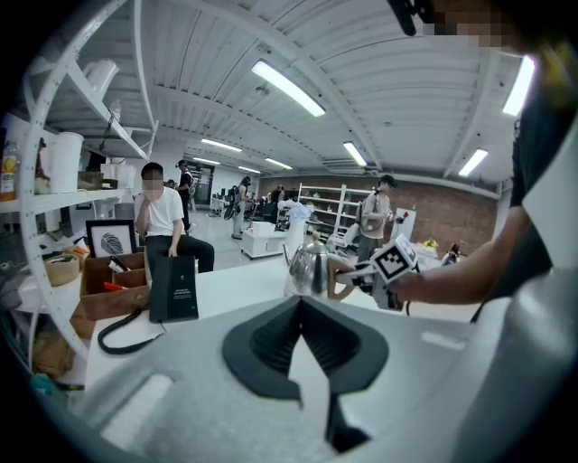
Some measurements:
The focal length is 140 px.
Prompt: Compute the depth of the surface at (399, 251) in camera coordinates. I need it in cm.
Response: 22.1

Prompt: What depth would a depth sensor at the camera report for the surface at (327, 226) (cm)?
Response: 444.2

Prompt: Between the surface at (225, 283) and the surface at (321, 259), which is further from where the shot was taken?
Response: surface at (225, 283)

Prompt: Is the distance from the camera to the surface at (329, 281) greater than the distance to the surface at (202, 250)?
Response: No

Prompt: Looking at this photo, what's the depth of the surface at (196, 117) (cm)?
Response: 230.6

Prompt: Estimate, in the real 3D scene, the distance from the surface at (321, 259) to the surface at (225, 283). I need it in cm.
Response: 34.3

